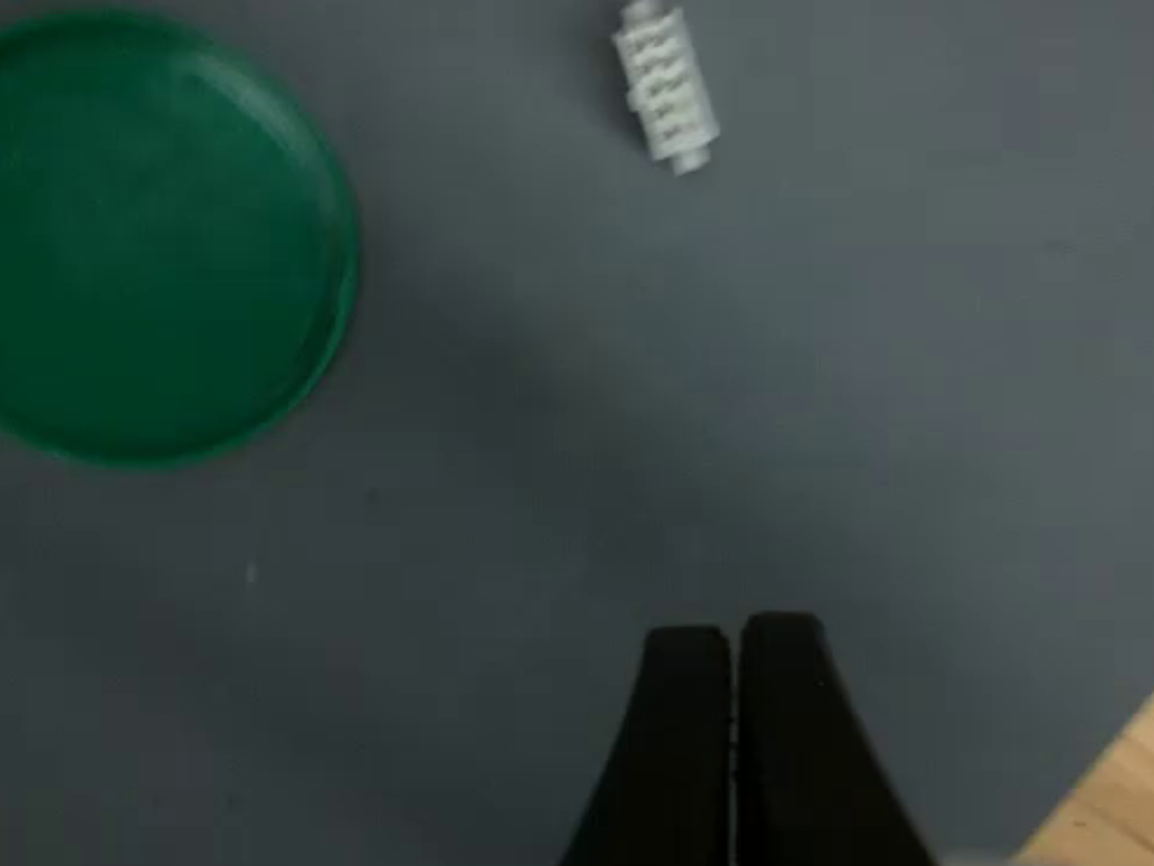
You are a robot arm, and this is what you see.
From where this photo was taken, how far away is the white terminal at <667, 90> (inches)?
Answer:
about 10.2 in
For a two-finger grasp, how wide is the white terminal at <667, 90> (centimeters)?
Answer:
about 1.5 cm
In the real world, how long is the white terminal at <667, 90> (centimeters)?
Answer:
about 3.2 cm
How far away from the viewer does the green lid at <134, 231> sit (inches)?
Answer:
about 10.4 in
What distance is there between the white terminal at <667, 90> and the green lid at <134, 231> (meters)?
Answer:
about 0.102 m
